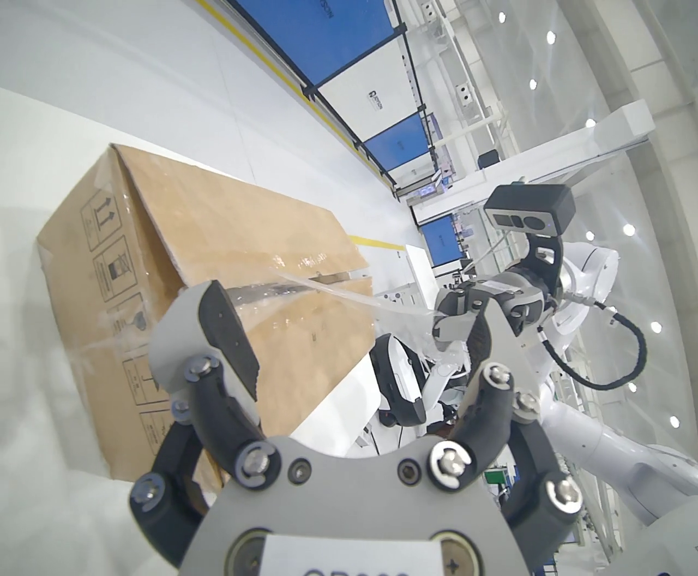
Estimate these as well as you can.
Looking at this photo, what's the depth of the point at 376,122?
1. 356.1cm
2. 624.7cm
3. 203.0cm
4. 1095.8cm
1
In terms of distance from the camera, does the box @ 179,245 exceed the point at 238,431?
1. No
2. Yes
2
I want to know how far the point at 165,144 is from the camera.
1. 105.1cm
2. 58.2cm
1
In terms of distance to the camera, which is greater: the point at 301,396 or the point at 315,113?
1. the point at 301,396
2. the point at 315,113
2
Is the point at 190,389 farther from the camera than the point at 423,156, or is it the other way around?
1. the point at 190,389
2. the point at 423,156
2
